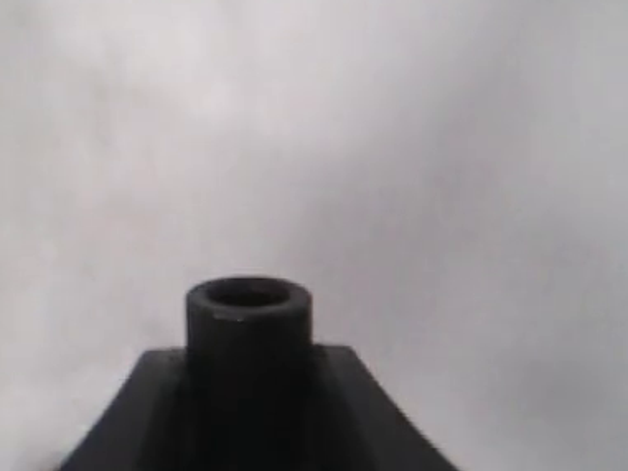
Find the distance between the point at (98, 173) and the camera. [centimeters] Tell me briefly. The estimated depth of the point at (98, 173) from the camera is 16.9 centimeters.
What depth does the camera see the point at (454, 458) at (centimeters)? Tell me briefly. Seen from the camera, the point at (454, 458) lies at a depth of 19.4 centimeters.
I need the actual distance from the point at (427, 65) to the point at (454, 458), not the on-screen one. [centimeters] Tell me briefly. distance from the point at (427, 65) to the point at (454, 458) is roughly 9.0 centimeters
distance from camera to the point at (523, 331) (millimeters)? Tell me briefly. The point at (523, 331) sits 196 millimeters from the camera.
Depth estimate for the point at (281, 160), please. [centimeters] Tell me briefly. The range from the camera to the point at (281, 160) is 17.9 centimeters.
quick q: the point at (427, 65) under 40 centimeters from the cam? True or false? true
